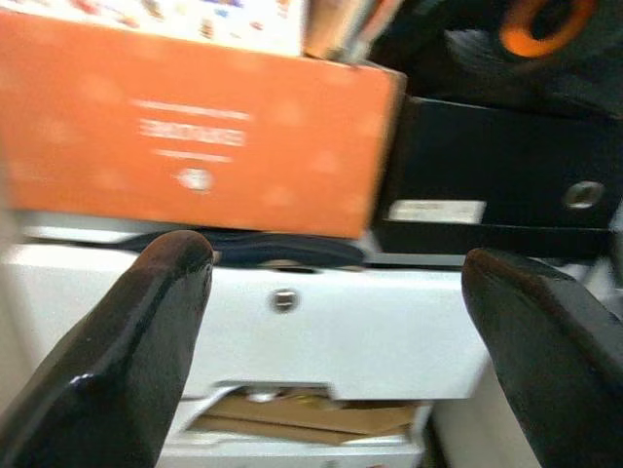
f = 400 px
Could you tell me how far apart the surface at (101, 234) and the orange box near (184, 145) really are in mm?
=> I'd say 112 mm.
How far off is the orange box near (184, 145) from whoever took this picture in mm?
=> The depth is 292 mm.
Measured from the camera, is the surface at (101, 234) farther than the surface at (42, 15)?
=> yes
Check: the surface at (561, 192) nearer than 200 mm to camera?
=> no
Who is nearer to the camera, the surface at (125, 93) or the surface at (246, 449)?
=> It looks like the surface at (125, 93) is nearer.
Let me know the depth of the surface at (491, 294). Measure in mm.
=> It's roughly 87 mm from the lens.
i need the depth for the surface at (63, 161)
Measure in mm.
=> Roughly 293 mm.
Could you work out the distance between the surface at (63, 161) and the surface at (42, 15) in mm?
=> Roughly 96 mm.
